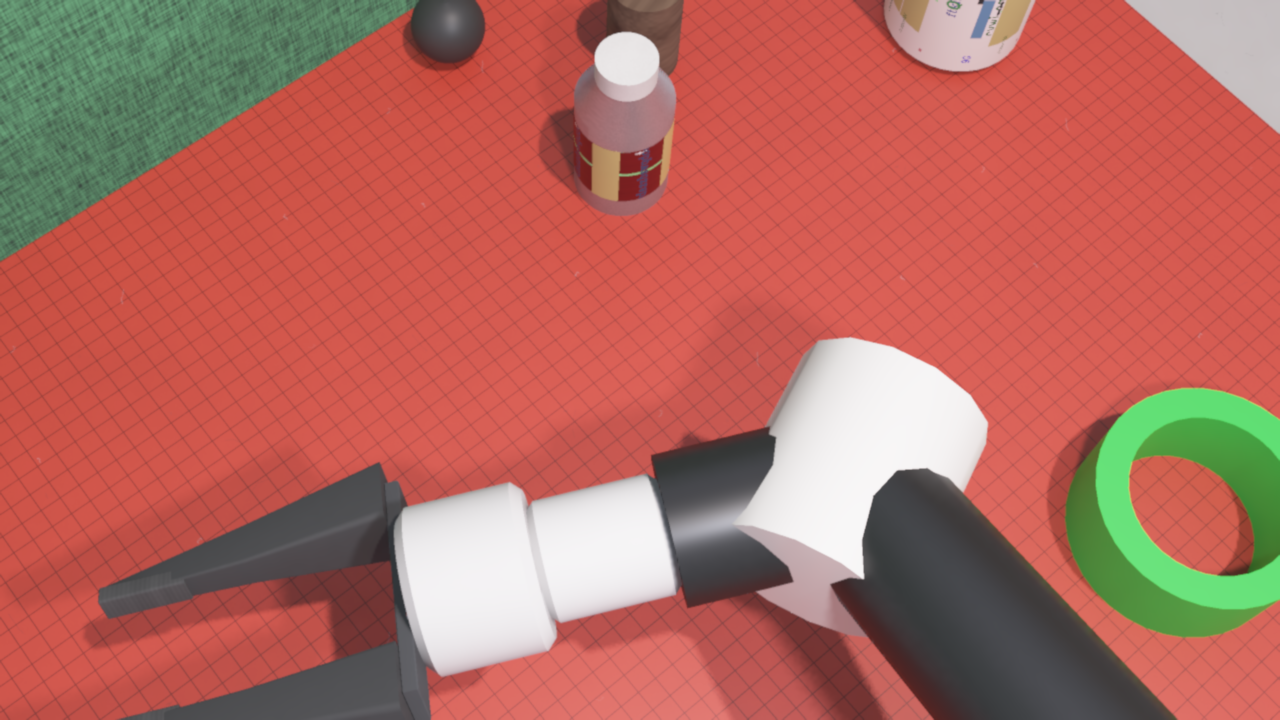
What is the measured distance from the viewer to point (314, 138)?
80.8 cm

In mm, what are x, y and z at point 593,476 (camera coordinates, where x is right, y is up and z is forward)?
(-22, -56, 733)

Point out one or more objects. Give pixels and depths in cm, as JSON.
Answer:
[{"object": "bottle", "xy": [623, 127], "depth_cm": 72.7}]

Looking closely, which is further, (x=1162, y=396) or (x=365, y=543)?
(x=1162, y=396)

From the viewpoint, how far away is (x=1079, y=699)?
0.47 metres

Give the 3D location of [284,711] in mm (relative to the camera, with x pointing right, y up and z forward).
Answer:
(-123, -122, 532)

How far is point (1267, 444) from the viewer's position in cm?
70.2

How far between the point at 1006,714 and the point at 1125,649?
0.844 feet

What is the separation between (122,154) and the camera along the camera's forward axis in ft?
3.96

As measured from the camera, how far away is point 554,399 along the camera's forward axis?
750 mm

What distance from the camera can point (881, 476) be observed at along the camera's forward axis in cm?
54.0

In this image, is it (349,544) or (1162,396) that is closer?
(349,544)

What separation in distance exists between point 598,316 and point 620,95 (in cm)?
11.6

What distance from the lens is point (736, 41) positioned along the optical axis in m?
0.84

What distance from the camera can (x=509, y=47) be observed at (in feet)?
2.75

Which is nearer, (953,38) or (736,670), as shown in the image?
(736,670)

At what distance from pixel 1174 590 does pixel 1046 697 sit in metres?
0.23

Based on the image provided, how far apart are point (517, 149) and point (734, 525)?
0.33 meters
